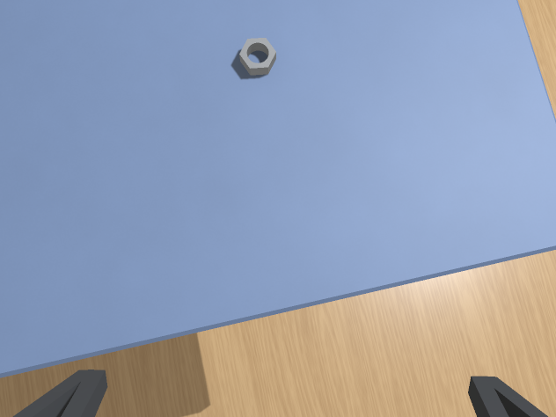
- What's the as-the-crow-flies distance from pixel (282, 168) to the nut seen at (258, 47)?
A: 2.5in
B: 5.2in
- A
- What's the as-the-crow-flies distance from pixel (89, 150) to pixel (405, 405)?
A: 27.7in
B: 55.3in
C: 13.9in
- A
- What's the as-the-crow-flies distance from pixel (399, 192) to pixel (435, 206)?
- 0.7in
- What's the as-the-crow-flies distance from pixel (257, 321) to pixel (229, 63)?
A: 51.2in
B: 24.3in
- B
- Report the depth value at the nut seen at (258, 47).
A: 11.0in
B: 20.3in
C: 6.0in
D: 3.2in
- A
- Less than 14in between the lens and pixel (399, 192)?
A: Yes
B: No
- A
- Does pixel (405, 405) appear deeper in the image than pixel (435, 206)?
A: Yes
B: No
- A
